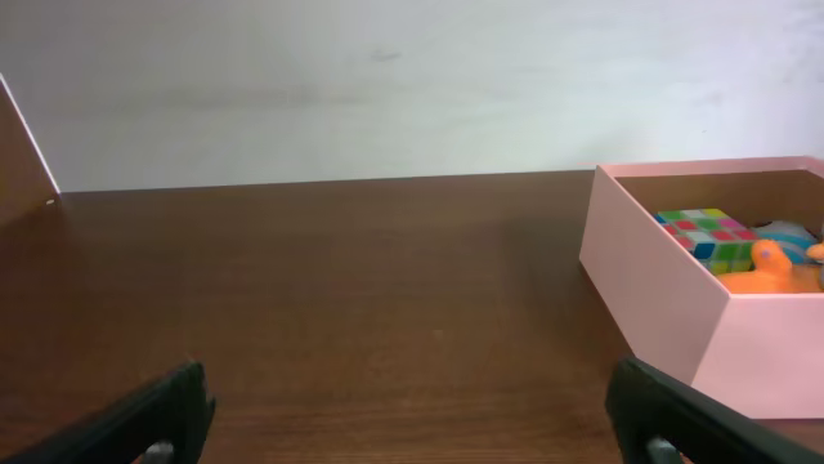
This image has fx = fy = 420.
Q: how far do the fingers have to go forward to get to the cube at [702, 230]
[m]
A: 0.246 m ahead.
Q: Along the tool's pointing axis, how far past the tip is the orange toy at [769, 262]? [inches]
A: Around 7.2 in forward.
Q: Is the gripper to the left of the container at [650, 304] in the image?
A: Yep
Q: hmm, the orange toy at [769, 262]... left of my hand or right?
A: Right.
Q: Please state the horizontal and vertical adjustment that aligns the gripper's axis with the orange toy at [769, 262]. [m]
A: Shift 0.251 m right and 0.074 m down.
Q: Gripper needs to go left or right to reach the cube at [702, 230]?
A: The cube at [702, 230]? right.
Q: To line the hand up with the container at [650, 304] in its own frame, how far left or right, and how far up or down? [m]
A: Shift 0.162 m right and 0.096 m down.
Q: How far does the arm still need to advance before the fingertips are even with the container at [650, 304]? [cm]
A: It's 16.2 cm.
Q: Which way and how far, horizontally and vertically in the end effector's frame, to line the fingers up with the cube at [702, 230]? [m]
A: Move the gripper 0.245 m right and 0.080 m down.
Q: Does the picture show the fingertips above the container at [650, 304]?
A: Nope.
